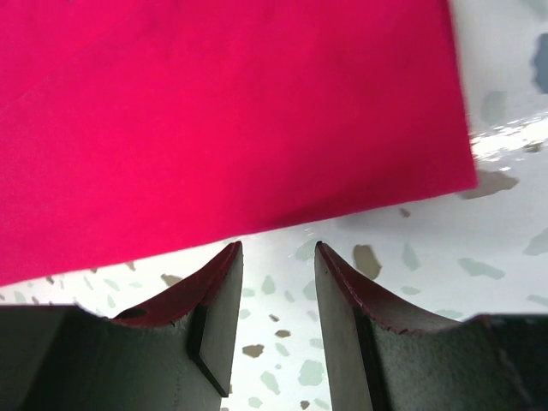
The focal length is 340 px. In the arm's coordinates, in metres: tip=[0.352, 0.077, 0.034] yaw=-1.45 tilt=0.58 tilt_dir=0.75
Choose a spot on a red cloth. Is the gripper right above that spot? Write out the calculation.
Red cloth: pixel (168, 124)
Spot straight below the gripper: (295, 228)
Error right in the picture ≈ -0.065 m
Error up in the picture ≈ 0.048 m
Picture right, in the arm's axes = (cos(yaw), sin(yaw)) = (cos(-1.45), sin(-1.45)) = (0.121, -0.993)
Picture up, in the arm's axes = (-sin(yaw), cos(yaw)) = (0.993, 0.121)
Move = error right * picture right + error up * picture up = -0.065 * (0.121, -0.993) + 0.048 * (0.993, 0.121) = (0.040, 0.070) m
Goal = tip + move = (0.352, 0.077) + (0.040, 0.070) = (0.392, 0.147) m
Length of the move = sqrt(0.040^2 + 0.070^2) = 0.081 m
Lined up (within 0.02 m)? 0.081 >= 0.02, so no
